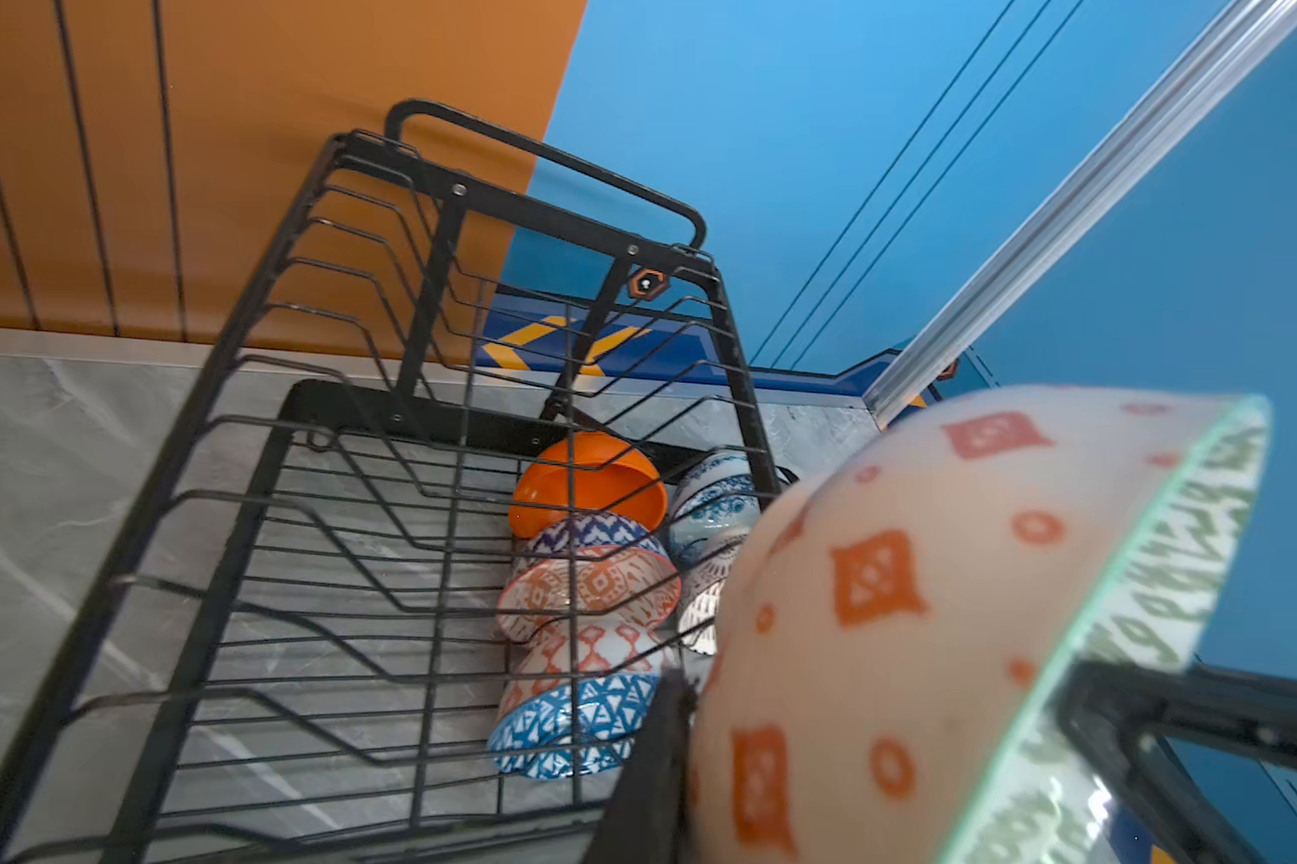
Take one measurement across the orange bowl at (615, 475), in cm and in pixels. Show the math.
Physical size ≈ 9.8 cm
Edges: (516, 487), (659, 478)
Size in pixels = √((659 − 516)² + (487 − 478)²) = 143 px
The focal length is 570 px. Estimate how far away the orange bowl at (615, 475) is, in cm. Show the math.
Depth = focal length × physical size / size in pixels = 570 × 9.8 / 143 = 39.1 cm
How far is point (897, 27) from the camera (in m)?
0.456
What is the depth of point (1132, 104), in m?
0.623
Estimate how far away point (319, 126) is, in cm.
36.3
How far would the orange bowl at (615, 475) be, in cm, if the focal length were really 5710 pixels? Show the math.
Depth = focal length × physical size / size in pixels = 5710 × 9.8 / 143 = 391.3 cm
